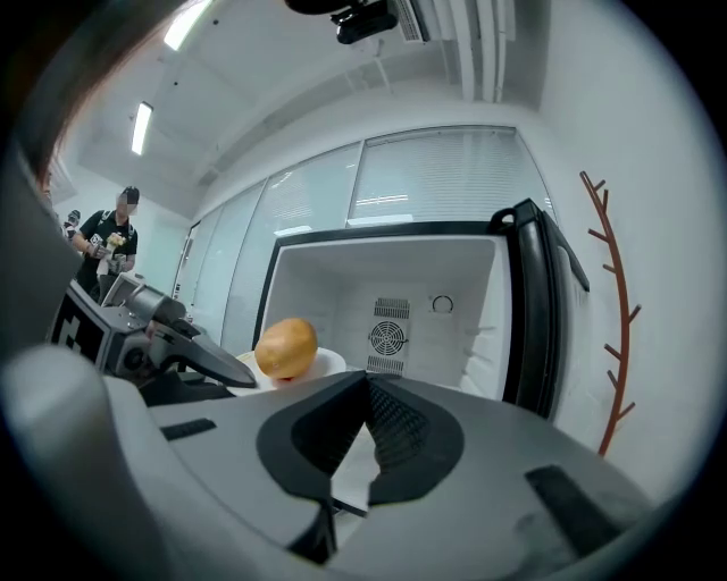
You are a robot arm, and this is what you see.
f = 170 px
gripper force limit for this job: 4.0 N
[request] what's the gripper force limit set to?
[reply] the gripper force limit is 4.0 N.
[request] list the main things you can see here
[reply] there's a gripper, a second robotic gripper, a yellow-orange fruit, a white dish, an open fridge-like box, a brown branched rack, glass panels with blinds, ceiling lights and a person.
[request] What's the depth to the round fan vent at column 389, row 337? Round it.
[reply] Around 40 cm
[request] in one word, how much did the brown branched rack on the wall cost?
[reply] unknown
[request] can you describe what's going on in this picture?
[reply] a gripper is pointed at an open, white-lined fridge-like box with a black frame, and a yellow-orange fruit sits near a white dish in front of it. another robotic gripper is on the left, and a person in dark clothes and a cap stands further back. the room is white, with blinds behind glass panels and a brown branched rack on the right wall.
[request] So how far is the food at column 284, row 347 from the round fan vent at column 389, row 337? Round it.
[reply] Around 28 cm
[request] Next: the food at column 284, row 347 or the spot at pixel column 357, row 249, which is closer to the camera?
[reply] The food at column 284, row 347
